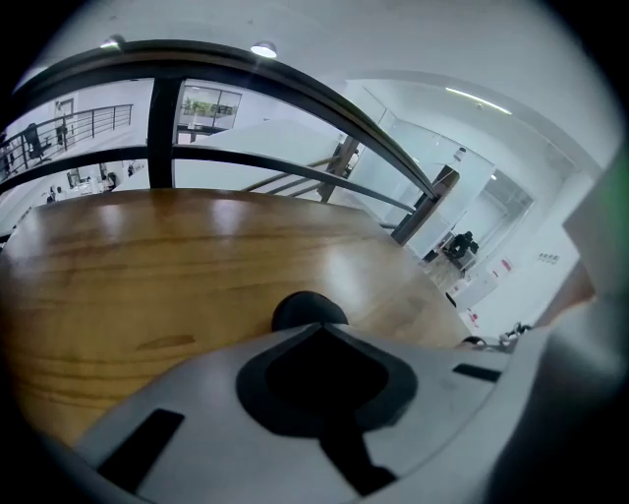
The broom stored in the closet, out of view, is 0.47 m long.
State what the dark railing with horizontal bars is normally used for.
Keeping people from falling
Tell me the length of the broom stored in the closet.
The broom in the closet is 0.47 m long.
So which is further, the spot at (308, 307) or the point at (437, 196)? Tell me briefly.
That would be the point at (437, 196).
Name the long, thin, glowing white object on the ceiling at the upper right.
A ceiling light
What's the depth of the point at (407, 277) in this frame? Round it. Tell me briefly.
13 inches, roughly.
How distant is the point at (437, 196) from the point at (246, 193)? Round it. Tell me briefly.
roughly 58 inches
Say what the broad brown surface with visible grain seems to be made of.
Wood
